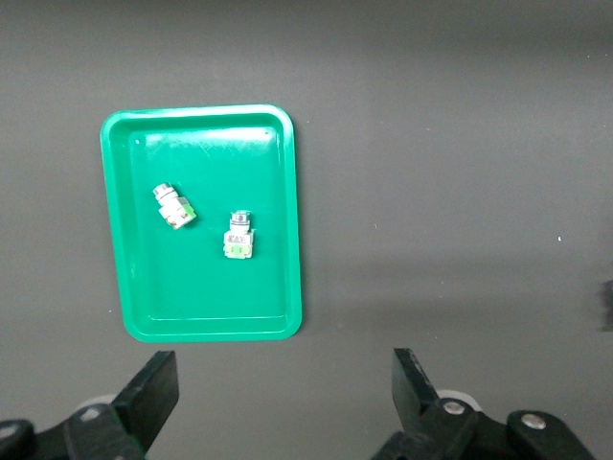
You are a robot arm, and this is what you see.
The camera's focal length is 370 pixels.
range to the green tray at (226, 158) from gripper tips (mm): 417
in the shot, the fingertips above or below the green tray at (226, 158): below
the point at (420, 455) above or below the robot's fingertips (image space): below
